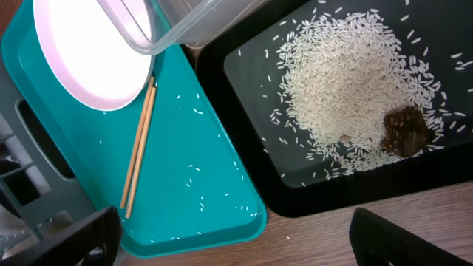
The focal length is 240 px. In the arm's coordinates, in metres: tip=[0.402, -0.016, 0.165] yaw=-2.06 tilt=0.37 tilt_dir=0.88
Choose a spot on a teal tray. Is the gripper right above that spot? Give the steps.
Teal tray: at (92, 134)
Going straight down, the gripper lands at: (294, 112)
Gap right in the picture: about -0.303 m
Gap up in the picture: about -0.066 m
Picture right, in the arm's axes = (cos(yaw), sin(yaw)) = (cos(-2.06), sin(-2.06)) = (-0.470, -0.883)
Picture up, in the arm's axes = (-sin(yaw), cos(yaw)) = (0.883, -0.470)
Move = gap right * picture right + gap up * picture up = -0.303 * (-0.470, -0.883) + (-0.066) * (0.883, -0.470) = (0.084, 0.299) m
Target = tip + move = (0.402, -0.016) + (0.084, 0.299) = (0.486, 0.283) m
Length of the move = sqrt(0.084^2 + 0.299^2) = 0.311 m
Lined up (within 0.02 m)? 0.311 >= 0.02, so no
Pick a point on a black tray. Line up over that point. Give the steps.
Black tray: at (431, 171)
Going straight down, the gripper lands at: (294, 112)
Gap right in the picture: about 0.122 m
Gap up in the picture: about -0.039 m
Picture right, in the arm's axes = (cos(yaw), sin(yaw)) = (cos(-2.06), sin(-2.06)) = (-0.470, -0.883)
Picture up, in the arm's axes = (-sin(yaw), cos(yaw)) = (0.883, -0.470)
Move = gap right * picture right + gap up * picture up = 0.122 * (-0.470, -0.883) + (-0.039) * (0.883, -0.470) = (-0.092, -0.089) m
Target = tip + move = (0.402, -0.016) + (-0.092, -0.089) = (0.310, -0.105) m
Length of the move = sqrt((-0.092)^2 + (-0.089)^2) = 0.128 m
Lined up already (within 0.02 m)? 0.128 >= 0.02, so no
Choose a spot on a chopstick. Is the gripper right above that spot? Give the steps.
Chopstick: at (151, 78)
Going straight down, the gripper lands at: (294, 112)
Gap right in the picture: about -0.171 m
Gap up in the picture: about 0.026 m
Picture right, in the arm's axes = (cos(yaw), sin(yaw)) = (cos(-2.06), sin(-2.06)) = (-0.470, -0.883)
Picture up, in the arm's axes = (-sin(yaw), cos(yaw)) = (0.883, -0.470)
Move = gap right * picture right + gap up * picture up = -0.171 * (-0.470, -0.883) + 0.026 * (0.883, -0.470) = (0.103, 0.139) m
Target = tip + move = (0.402, -0.016) + (0.103, 0.139) = (0.505, 0.123) m
Length of the move = sqrt(0.103^2 + 0.139^2) = 0.173 m
Lined up (within 0.02 m)? 0.173 >= 0.02, so no
